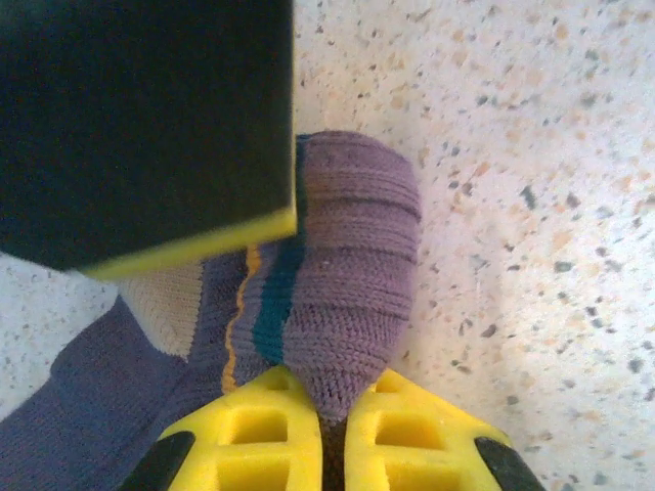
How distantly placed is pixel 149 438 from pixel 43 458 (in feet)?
0.22

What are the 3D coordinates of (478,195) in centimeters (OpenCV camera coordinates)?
(3.8, -1.2, 10.1)

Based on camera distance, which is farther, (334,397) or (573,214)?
(573,214)

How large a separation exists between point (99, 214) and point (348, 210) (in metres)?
0.04

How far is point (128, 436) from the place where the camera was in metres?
0.14

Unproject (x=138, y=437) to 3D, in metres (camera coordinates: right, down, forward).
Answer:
(-0.063, 0.064, 0.132)

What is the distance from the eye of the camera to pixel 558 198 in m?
0.09

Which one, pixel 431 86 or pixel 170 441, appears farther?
pixel 431 86

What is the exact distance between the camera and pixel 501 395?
0.10m

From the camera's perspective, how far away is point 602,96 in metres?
0.09

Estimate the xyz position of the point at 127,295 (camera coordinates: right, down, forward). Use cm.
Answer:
(-6.5, 1.6, 12.9)

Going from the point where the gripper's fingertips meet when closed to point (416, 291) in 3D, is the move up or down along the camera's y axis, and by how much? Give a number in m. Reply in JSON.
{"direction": "up", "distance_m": 0.022}

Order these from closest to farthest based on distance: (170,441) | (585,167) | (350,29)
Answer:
(170,441), (585,167), (350,29)

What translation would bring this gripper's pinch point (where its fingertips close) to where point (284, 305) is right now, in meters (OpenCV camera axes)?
(-0.010, -0.022, -0.014)

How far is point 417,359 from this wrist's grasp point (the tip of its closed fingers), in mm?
26

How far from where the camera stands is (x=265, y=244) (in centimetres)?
8.9

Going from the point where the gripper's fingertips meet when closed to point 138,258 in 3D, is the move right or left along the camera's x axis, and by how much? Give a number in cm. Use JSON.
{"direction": "left", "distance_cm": 2.8}

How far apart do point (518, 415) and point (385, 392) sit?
4.1 cm

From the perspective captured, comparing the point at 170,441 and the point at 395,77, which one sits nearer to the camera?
the point at 170,441

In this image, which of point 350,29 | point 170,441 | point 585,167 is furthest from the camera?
point 350,29

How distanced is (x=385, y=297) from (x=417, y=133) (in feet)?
0.17

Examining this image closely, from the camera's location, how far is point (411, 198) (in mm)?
82

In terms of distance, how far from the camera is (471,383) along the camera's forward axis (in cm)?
10.0

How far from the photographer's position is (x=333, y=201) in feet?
0.26

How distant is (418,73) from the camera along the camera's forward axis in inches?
4.25

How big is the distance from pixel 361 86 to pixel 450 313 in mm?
68
